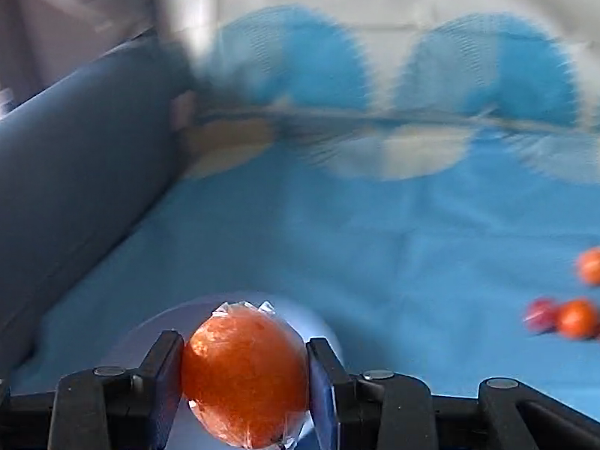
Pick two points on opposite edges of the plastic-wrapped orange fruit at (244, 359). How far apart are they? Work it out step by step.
Physical size ≈ 3.6 cm
Edges: (244, 304), (244, 448)
Apparent size = 448 − 304 = 144 px
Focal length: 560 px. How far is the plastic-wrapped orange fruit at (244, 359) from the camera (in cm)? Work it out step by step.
Depth = focal length × physical size ÷ apparent size = 560 × 3.6 ÷ 144 = 14.0 cm
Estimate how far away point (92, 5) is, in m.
0.863
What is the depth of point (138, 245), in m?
0.661
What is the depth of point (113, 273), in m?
0.617
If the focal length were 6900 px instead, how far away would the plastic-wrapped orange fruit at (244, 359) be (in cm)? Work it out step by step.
Depth = focal length × physical size ÷ apparent size = 6900 × 3.6 ÷ 144 = 172.5 cm
